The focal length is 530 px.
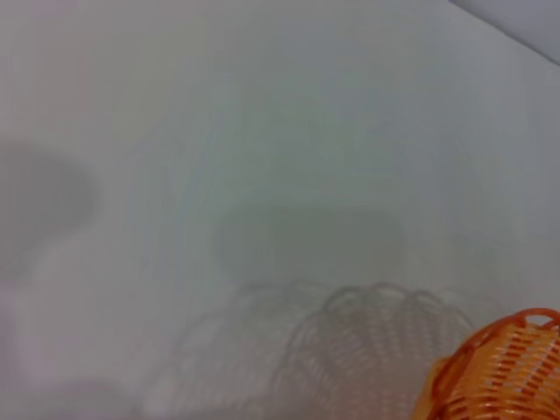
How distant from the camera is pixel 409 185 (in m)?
0.318

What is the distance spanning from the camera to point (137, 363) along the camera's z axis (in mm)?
192

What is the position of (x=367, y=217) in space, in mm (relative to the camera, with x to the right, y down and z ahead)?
(50, 3, 288)

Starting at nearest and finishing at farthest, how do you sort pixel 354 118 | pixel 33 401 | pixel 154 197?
pixel 33 401 → pixel 154 197 → pixel 354 118

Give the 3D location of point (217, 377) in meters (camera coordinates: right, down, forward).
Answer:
(-0.022, 0.065, 0.209)

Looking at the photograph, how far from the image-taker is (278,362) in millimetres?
228

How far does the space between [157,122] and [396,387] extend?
17.0 cm

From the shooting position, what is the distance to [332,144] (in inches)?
11.31

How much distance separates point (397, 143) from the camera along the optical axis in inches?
12.69

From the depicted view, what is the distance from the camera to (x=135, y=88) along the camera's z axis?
223 millimetres

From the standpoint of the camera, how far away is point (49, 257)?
0.603 ft

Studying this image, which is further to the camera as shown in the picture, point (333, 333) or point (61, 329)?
point (333, 333)

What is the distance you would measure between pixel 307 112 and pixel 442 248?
4.66 inches

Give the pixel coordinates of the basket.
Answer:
(499,371)

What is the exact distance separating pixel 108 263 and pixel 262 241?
0.072m

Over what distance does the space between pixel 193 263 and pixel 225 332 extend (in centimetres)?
3.1

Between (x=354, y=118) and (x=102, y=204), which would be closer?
(x=102, y=204)

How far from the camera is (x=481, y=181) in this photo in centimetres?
36.8
